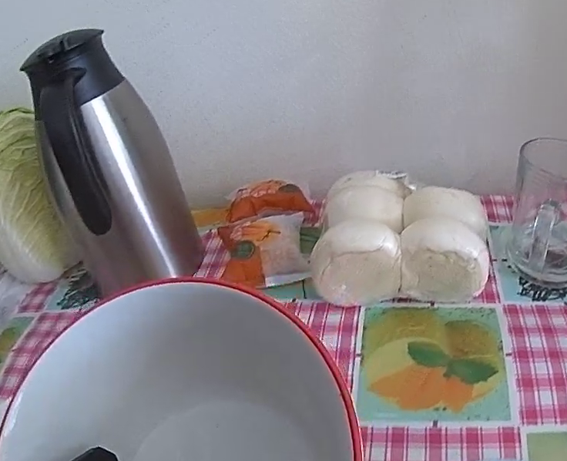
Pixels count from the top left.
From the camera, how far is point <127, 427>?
0.158 m

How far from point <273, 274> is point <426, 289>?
0.139 m

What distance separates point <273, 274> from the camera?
0.436 m

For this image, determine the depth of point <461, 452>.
0.278 m

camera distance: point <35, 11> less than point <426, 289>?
nope

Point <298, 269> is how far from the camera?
0.432 m

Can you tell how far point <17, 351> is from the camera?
0.459 m

